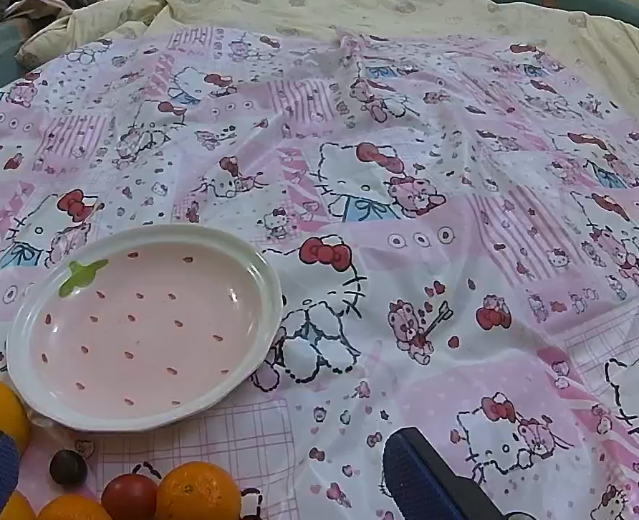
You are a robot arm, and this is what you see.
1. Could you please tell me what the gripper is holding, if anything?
The gripper does not appear to be holding anything.
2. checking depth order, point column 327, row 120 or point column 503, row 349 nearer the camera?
point column 503, row 349
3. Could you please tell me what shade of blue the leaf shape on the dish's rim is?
It's green, not blue.
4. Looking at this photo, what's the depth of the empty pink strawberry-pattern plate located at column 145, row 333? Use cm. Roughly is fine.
30 cm
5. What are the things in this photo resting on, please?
A pink and white cartoon-cat print fabric
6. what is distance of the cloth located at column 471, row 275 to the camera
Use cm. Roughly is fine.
33 cm
